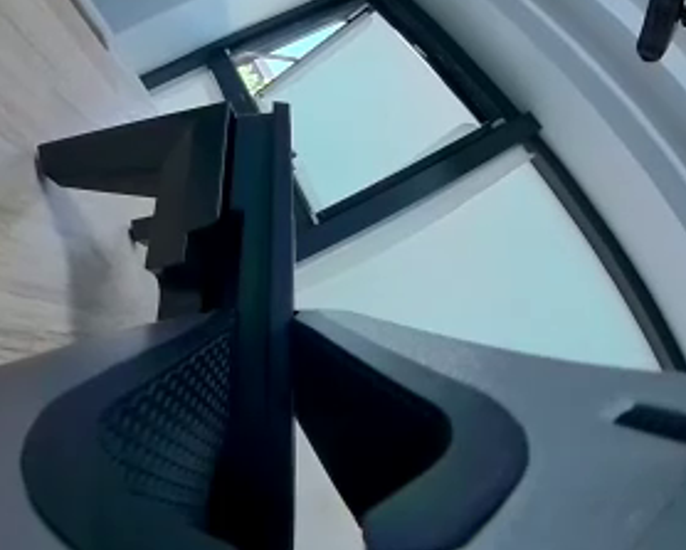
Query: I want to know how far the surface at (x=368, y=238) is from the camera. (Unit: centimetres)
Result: 123.2 cm
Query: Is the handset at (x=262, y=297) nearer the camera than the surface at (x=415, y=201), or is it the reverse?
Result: the handset at (x=262, y=297)
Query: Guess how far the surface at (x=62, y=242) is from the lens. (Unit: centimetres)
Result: 13.6 cm
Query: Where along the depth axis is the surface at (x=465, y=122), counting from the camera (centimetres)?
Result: 132.9 cm
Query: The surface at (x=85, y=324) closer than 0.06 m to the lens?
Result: nope
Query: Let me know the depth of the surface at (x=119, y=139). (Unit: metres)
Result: 0.121 m
